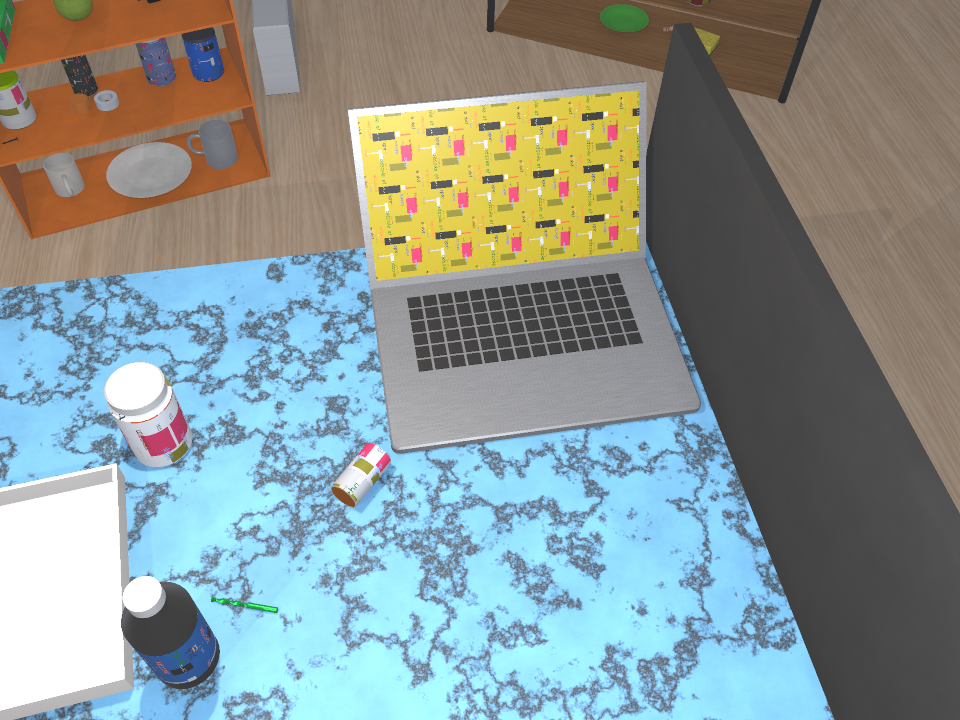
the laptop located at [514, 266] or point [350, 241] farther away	point [350, 241]
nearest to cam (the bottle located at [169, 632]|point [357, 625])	bottle located at [169, 632]
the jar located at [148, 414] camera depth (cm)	87.6
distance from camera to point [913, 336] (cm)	195.7
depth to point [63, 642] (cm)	83.3
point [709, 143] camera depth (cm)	92.1
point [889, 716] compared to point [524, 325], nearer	point [889, 716]
